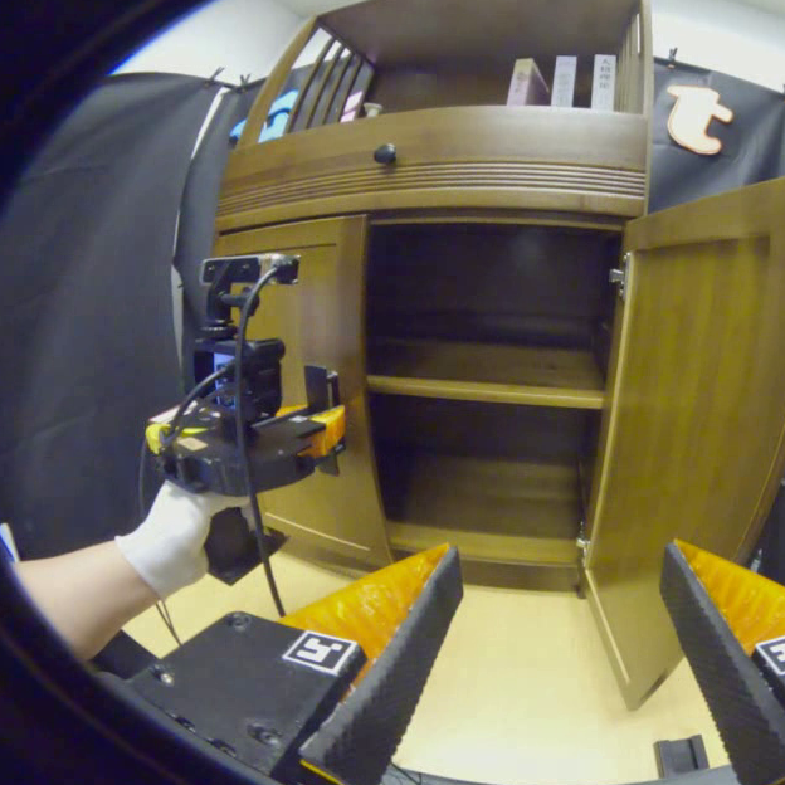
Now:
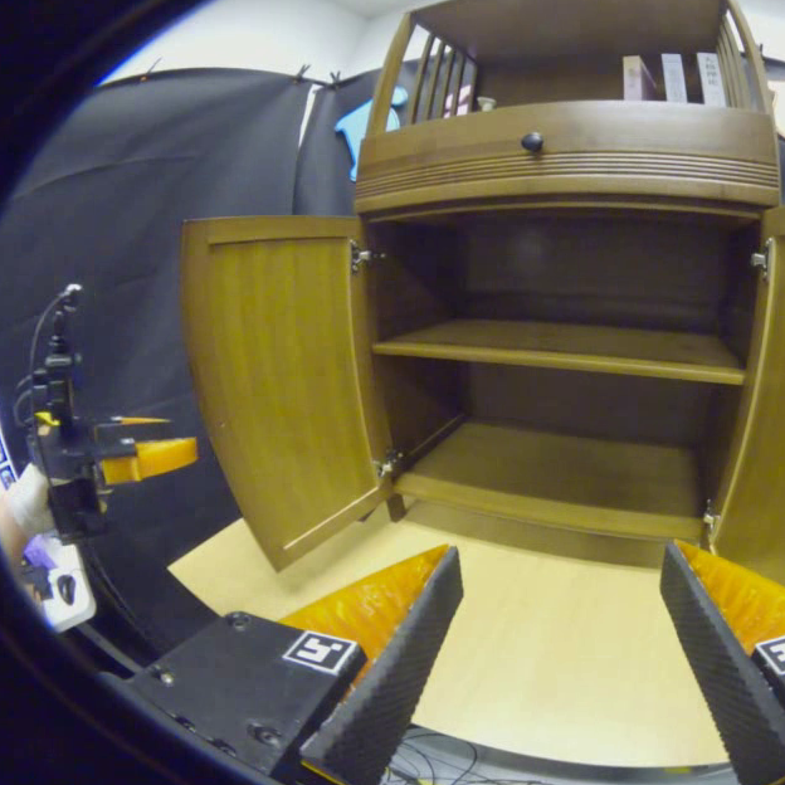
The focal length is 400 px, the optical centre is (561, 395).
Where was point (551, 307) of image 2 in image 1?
[418, 324]
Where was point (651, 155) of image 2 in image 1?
[508, 165]
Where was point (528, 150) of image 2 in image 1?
[381, 163]
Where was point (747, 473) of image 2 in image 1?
[613, 498]
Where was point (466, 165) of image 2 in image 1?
[323, 180]
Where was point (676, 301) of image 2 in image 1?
[546, 315]
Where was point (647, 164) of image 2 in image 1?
[503, 174]
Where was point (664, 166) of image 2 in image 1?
[521, 176]
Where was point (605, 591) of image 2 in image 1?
[488, 617]
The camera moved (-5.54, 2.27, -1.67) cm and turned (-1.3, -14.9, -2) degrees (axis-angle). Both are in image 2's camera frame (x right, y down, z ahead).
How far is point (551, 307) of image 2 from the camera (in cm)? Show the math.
Same point in image 1: (418, 324)
Lens distortion: too large to triangulate
Estimated depth: about 79.9 cm
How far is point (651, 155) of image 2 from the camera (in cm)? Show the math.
Same point in image 1: (508, 165)
Lens distortion: too large to triangulate
Estimated depth: about 37.2 cm
